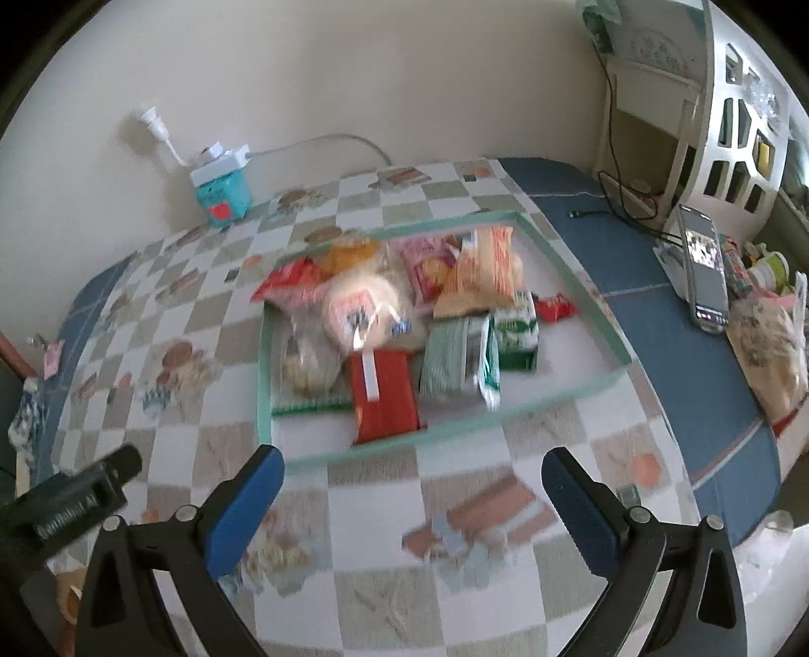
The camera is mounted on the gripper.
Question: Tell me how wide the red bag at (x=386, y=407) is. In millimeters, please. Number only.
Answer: 40

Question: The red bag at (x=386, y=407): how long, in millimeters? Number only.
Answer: 62

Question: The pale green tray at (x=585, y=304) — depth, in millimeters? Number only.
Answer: 256

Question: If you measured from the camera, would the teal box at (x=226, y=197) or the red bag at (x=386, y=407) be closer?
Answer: red bag

